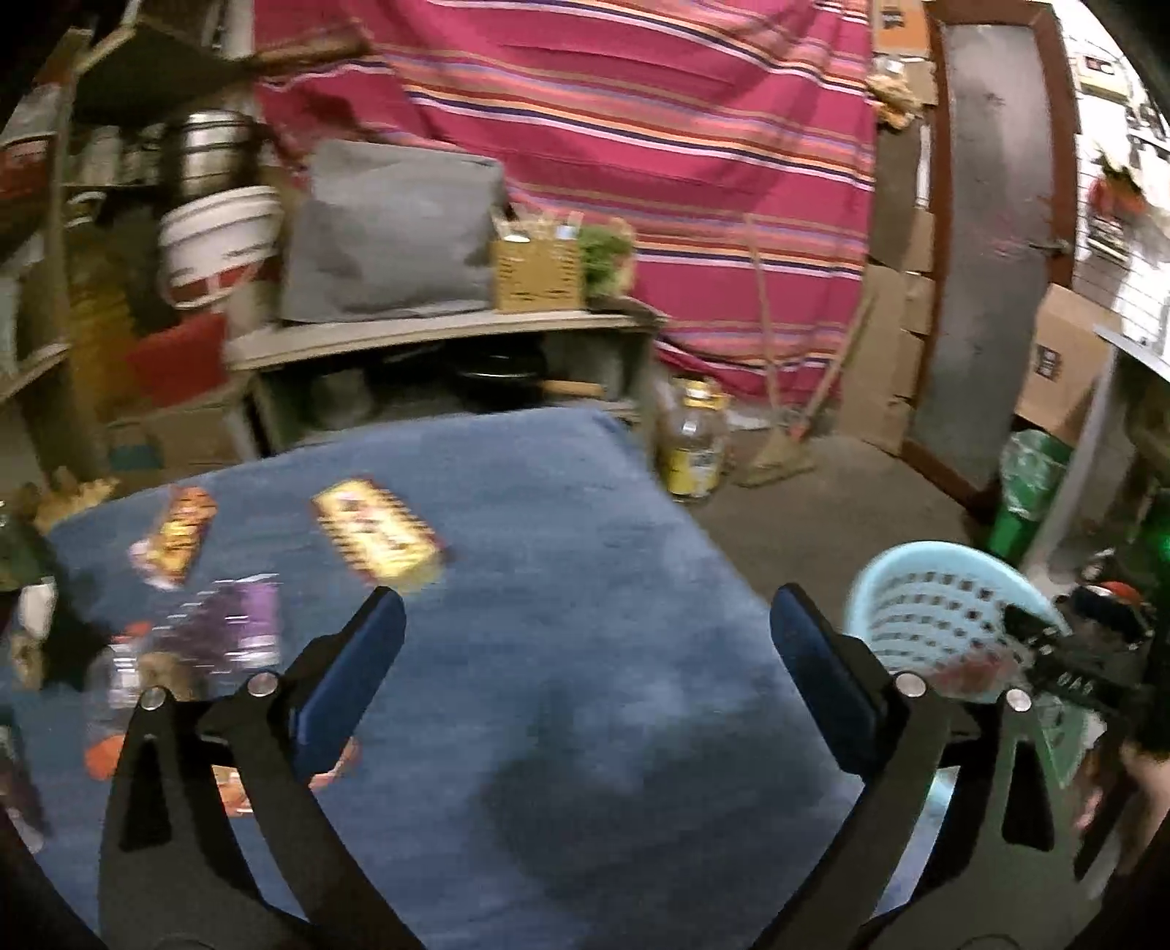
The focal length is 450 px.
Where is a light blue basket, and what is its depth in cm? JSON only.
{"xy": [928, 605], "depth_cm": 31.2}
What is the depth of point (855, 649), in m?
0.075
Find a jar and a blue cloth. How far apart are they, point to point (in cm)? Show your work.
Jar: pixel (696, 424), depth ≈ 113.3 cm
Blue cloth: pixel (594, 756), depth ≈ 18.2 cm
Difference in the image plane ≈ 37.2 cm
Depth difference = 113.3 - 18.2 = 95.1 cm
Straight-line distance = sqrt(difference in the image plane^2 + depth difference^2) = sqrt(37.2^2 + 95.1^2) = 102.1 cm
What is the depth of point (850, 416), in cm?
156.4
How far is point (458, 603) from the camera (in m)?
0.267
